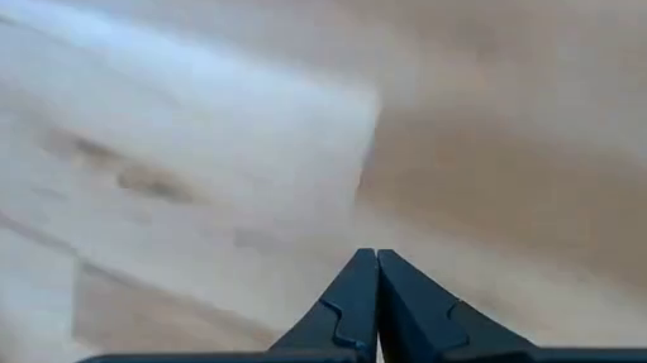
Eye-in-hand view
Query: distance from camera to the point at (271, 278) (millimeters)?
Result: 143 mm.
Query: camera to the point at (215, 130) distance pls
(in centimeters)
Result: 14.0 cm.
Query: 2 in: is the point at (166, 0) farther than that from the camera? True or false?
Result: True.
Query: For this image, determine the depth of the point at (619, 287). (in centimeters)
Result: 11.0 cm.
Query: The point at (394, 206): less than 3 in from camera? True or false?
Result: False.
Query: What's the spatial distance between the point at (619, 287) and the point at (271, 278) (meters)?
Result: 0.107 m.
